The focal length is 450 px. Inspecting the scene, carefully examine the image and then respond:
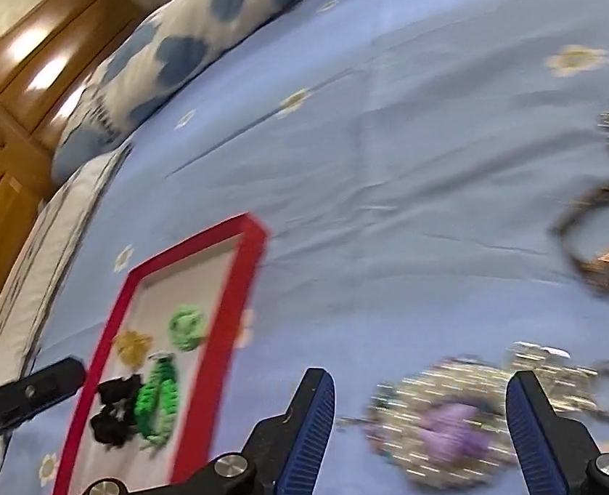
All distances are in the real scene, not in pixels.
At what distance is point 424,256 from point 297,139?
0.789ft

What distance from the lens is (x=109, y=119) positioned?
1.007 m

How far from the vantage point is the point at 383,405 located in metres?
0.216

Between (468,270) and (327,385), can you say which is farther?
(468,270)

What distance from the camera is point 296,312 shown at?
0.997ft

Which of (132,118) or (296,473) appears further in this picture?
(132,118)

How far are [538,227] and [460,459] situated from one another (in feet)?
0.435

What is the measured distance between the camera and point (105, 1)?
147.9 cm

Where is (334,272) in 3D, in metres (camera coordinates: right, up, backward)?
(0.021, -0.017, -0.303)

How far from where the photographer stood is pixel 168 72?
3.068 feet

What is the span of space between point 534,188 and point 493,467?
0.526ft

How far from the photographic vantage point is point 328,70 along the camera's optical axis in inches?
20.30

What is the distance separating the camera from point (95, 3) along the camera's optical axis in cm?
144.0

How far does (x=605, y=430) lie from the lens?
13.7 centimetres

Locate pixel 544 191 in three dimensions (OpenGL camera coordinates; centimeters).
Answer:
(13.6, 3.4, -22.8)

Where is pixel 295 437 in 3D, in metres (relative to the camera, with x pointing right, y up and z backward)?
(-0.003, -0.040, -0.091)

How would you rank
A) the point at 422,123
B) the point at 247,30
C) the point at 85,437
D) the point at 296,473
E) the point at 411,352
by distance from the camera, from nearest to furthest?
1. the point at 296,473
2. the point at 411,352
3. the point at 422,123
4. the point at 85,437
5. the point at 247,30

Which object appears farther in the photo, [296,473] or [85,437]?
[85,437]

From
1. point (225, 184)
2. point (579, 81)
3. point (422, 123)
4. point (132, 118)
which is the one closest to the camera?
point (579, 81)

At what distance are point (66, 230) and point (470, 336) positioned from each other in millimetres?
863

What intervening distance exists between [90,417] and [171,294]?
0.156 m

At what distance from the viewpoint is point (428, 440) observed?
166 mm

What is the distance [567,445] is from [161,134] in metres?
0.884
